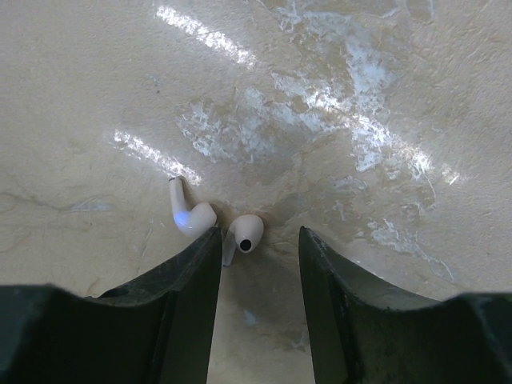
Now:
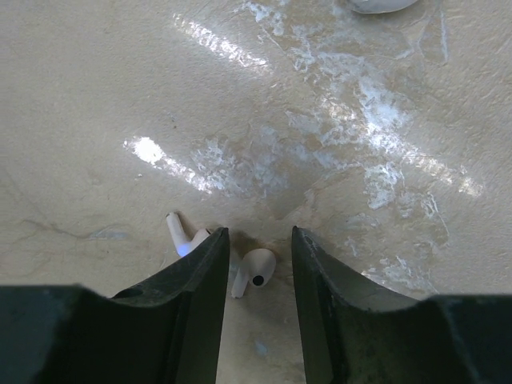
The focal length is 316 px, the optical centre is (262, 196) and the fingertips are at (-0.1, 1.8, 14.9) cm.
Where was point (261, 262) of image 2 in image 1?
[248, 228]
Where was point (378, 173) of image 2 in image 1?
[365, 135]
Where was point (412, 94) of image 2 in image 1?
[398, 53]
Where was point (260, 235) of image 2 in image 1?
[247, 201]
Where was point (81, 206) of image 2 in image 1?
[62, 176]
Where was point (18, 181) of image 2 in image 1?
out of view
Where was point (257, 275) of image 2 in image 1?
[244, 239]
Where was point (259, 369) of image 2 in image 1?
[249, 338]
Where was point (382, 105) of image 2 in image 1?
[369, 65]
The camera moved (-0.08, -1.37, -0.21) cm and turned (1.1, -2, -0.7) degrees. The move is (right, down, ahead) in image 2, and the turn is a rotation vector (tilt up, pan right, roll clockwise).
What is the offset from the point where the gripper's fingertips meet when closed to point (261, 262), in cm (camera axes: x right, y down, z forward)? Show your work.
Same point in image 1: (248, 228)
Lens distortion: small
Corrected for the turn = (248, 228) rotated by (-1.1, 2, 0.7) degrees = (259, 234)
Disparity in y = 234 - 262 = -28 px
Pixels from centre = 234 - 196 = 38 px
Depth = (focal length * move down - pixels from centre * move ahead) / disparity = (316 * (-1.37) - 38 * (-0.21)) / (-28) = (-432.92 - (-7.98)) / (-28) = -424.94 / (-28) = 15.2 cm
Right of the camera = (x - centre x) * depth / focal length = (261 - 262) * 15.2 / 316 = 0.0 cm
Down from the camera = (y - centre y) * depth / focal length = (262 - 196) * 15.2 / 316 = 3.2 cm
From the fingertips = (right, down, depth) - fingertips = (0.0, 3.2, 15.2) - (-0.1, 1.8, 14.9) = (0.1, 1.4, 0.3) cm
Between the fingers? maybe
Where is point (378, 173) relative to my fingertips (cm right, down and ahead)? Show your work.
Same point in image 1: (365, 135)
Lens distortion: small
Corrected for the turn = (365, 135) rotated by (-1.1, 2, 0.7) degrees = (378, 142)
Disparity in y = 142 - 173 = -31 px
Pixels from centre = 142 - 196 = -54 px
Depth = (focal length * move down - pixels from centre * move ahead) / disparity = (316 * (-1.37) - (-54) * (-0.21)) / (-31) = (-432.92 - 11.34) / (-31) = -444.26 / (-31) = 14.3 cm
Right of the camera = (x - centre x) * depth / focal length = (378 - 262) * 14.3 / 316 = 5.2 cm
Down from the camera = (y - centre y) * depth / focal length = (173 - 196) * 14.3 / 316 = -1.0 cm
From the fingertips = (right, down, depth) - fingertips = (5.2, -1.0, 14.3) - (-0.1, 1.8, 14.9) = (5.3, -2.8, -0.6) cm
Between the fingers? no
